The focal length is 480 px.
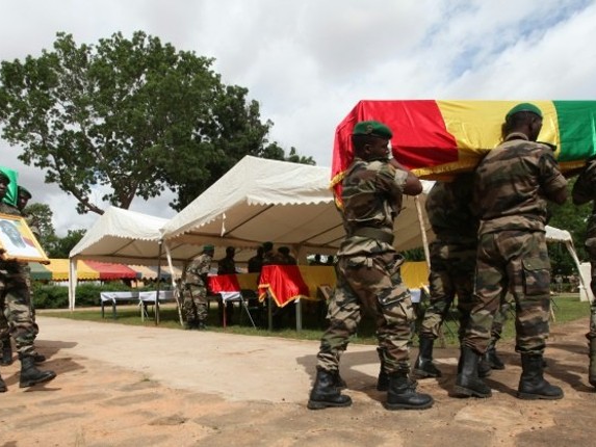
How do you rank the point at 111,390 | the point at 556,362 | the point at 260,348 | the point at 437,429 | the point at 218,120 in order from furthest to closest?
the point at 218,120 > the point at 260,348 > the point at 556,362 > the point at 111,390 > the point at 437,429

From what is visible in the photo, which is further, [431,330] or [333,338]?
[431,330]

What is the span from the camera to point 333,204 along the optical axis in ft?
26.9

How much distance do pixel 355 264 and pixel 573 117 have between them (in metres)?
2.50

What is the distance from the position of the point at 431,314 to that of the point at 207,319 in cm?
843

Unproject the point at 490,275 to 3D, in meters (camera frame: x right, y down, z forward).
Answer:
(1.31, 0.36, 3.33)

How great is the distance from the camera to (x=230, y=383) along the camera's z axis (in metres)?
3.87

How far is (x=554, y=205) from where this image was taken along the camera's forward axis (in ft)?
11.8

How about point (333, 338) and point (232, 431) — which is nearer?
point (232, 431)

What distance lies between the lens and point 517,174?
3.23 m

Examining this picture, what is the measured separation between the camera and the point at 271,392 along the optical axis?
3499 millimetres

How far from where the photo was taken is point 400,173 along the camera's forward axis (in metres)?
3.10

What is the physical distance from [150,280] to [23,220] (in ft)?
99.7

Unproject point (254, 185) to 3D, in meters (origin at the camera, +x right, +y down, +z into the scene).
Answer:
(-0.72, -0.62, 7.81)

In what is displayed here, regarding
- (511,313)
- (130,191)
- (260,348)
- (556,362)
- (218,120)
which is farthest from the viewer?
(218,120)

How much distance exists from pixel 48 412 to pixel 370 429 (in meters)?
2.10

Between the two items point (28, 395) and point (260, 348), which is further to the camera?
point (260, 348)

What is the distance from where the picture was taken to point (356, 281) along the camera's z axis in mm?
3095

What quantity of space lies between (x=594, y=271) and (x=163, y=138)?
2190cm

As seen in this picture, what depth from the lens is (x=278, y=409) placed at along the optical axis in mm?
3030

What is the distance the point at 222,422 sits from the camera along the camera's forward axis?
2759 mm

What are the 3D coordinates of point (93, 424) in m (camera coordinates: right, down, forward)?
(-1.21, 1.19, 2.76)

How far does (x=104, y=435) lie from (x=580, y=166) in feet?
13.3
